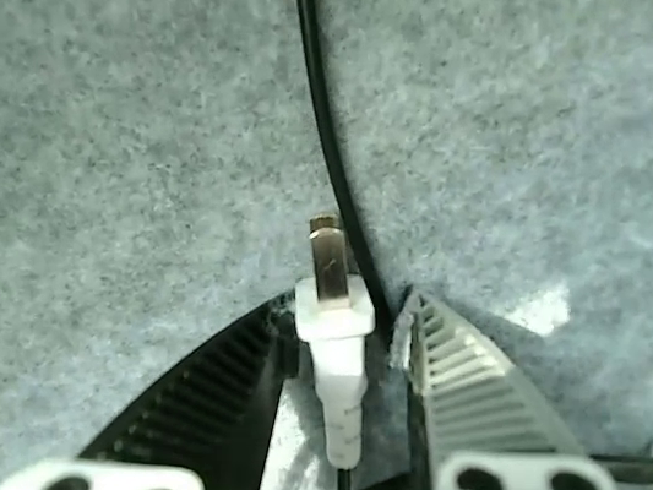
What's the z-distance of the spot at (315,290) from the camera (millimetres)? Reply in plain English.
The z-distance from the camera to the spot at (315,290) is 113 millimetres.
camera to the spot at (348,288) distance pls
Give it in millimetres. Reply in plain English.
The distance from the camera to the spot at (348,288) is 112 millimetres.
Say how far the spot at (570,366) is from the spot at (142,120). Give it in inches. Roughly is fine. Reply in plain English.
A string stretched from the spot at (570,366) to the spot at (142,120) would measure 4 inches.
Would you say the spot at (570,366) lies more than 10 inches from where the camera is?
No
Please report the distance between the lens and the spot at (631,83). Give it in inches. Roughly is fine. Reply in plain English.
The spot at (631,83) lies at roughly 4 inches from the camera.
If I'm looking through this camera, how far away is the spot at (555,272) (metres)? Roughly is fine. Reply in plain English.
Seen from the camera, the spot at (555,272) lies at a depth of 0.11 metres.
